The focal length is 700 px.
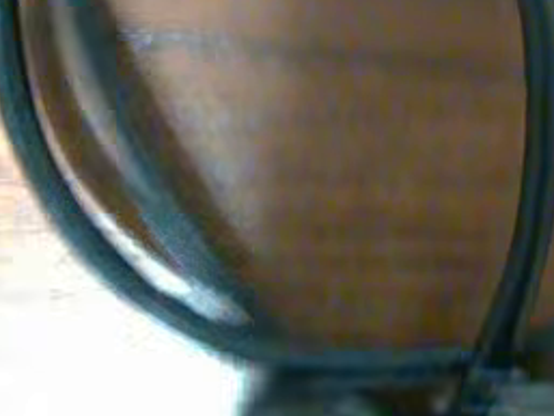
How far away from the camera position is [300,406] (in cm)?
9.5

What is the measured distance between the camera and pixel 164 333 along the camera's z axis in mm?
100

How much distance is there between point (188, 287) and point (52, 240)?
19 millimetres

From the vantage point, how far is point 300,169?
92 mm

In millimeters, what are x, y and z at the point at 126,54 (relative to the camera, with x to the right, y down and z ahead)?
(-19, -20, 93)

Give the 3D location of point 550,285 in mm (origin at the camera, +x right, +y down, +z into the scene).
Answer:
(36, 10, 89)

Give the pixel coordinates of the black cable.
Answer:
(539, 102)

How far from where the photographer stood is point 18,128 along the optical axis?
9.6 centimetres

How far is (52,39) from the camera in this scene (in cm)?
9.4

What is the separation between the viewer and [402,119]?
0.089 m

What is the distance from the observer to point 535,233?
0.088 meters

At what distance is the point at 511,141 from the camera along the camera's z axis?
0.087 metres

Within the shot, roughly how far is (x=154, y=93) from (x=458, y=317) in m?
0.049

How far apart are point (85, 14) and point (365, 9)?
36 mm

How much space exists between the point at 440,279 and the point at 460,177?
1.4 centimetres
